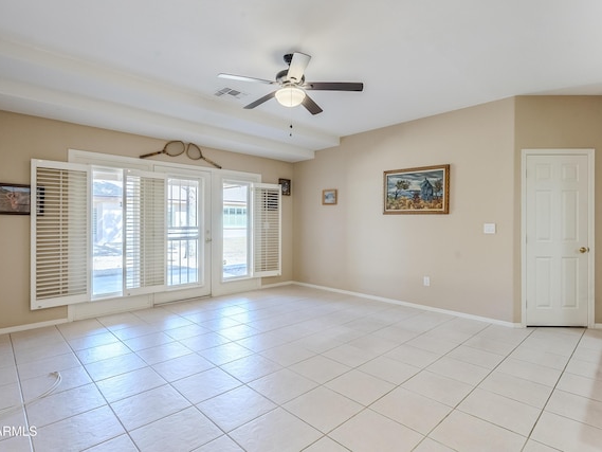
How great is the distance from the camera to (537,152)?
3825mm

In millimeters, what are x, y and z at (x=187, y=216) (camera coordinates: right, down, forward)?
(-1806, -152, 5065)

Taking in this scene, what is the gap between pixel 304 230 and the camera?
642cm

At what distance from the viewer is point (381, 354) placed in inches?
121

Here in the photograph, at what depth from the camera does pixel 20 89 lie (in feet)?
10.3

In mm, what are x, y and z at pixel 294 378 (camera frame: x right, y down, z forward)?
(-52, 1241, 2591)

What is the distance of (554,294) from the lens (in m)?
3.85

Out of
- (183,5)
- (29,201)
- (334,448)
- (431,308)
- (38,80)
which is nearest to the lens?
(334,448)

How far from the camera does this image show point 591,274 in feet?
12.4

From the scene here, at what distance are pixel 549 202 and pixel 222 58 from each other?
4037 mm

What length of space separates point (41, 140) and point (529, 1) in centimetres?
494

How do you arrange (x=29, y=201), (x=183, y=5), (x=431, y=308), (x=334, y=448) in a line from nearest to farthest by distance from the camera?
1. (x=334, y=448)
2. (x=183, y=5)
3. (x=29, y=201)
4. (x=431, y=308)

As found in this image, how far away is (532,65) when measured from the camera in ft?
10.1

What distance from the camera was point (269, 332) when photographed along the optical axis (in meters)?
3.64

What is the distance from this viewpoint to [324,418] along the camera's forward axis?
6.79 ft

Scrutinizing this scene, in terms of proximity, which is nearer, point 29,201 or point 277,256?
point 29,201

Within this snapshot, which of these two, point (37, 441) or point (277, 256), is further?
point (277, 256)

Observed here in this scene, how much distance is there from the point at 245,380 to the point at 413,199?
3.43 metres

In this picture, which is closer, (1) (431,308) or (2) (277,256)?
(1) (431,308)

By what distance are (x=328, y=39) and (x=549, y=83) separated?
2.58 m

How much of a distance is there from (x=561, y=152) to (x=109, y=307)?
607 cm

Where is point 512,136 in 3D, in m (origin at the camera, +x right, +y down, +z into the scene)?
(2.55, -1.08, 3.85)

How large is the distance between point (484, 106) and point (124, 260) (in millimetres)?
5142
